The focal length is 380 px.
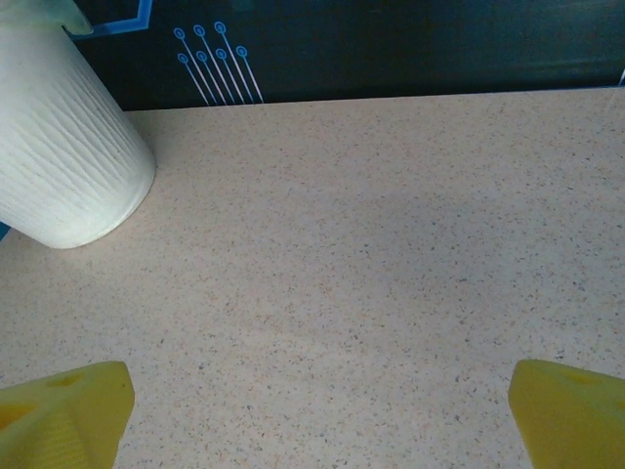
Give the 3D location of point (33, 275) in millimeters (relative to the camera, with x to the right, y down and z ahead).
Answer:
(-409, 53, 552)

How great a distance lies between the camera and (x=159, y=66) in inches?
25.20

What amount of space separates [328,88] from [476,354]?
437 millimetres

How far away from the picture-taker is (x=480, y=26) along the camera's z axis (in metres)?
0.459

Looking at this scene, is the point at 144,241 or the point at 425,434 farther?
the point at 144,241

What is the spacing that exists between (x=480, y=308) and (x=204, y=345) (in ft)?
0.942

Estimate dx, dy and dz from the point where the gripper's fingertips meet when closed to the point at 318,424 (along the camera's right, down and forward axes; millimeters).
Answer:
(3, 132, 248)

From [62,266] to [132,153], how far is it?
7.48 inches

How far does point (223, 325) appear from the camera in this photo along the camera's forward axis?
423 millimetres

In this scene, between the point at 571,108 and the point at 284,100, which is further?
the point at 284,100

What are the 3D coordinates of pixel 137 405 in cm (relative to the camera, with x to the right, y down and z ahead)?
(-18.5, 17.5, 39.7)

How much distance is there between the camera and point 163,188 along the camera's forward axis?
1.905ft

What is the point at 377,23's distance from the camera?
0.489 metres

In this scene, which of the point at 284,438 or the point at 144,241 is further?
the point at 144,241

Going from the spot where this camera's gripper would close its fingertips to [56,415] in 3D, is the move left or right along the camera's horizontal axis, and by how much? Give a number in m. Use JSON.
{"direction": "left", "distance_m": 0.048}

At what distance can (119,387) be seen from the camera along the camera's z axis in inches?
3.50

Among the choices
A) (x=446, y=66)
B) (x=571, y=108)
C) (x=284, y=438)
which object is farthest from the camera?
(x=446, y=66)

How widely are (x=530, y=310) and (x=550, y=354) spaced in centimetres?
4.1

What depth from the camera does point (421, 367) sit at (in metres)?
0.345

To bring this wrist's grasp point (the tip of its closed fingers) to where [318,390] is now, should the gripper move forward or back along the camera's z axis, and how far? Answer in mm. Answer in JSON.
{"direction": "forward", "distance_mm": 265}

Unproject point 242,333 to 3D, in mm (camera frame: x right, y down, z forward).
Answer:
(-77, 102, 411)

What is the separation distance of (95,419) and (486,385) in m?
0.323

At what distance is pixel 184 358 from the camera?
0.413 meters

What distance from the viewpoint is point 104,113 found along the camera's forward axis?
51.1 centimetres

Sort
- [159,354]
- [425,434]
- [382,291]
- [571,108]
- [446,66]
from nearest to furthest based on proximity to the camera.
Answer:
1. [425,434]
2. [382,291]
3. [159,354]
4. [571,108]
5. [446,66]

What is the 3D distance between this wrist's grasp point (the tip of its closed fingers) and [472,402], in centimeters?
28.2

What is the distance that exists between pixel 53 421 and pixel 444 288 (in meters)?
0.359
